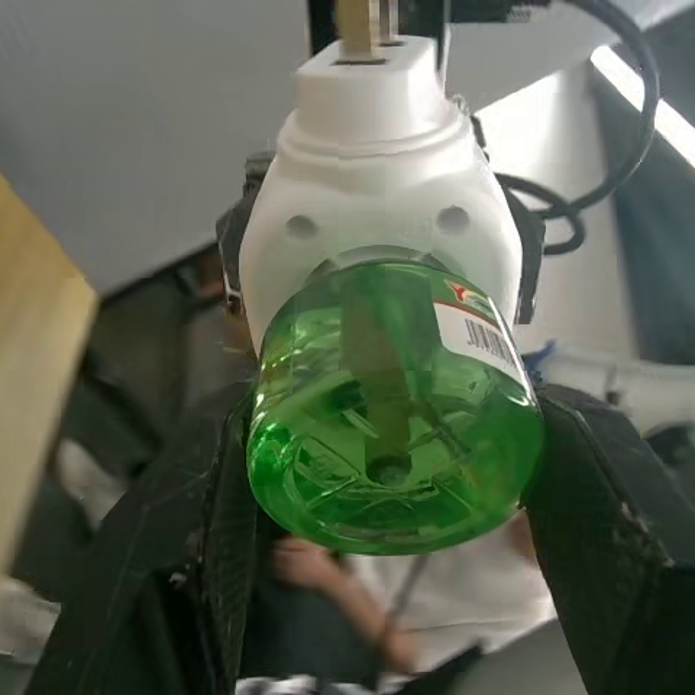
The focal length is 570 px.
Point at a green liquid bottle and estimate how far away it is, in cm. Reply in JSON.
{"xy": [394, 437], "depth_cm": 7.3}
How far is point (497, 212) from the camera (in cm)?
10.1
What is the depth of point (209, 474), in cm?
6.9
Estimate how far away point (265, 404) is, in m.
0.078
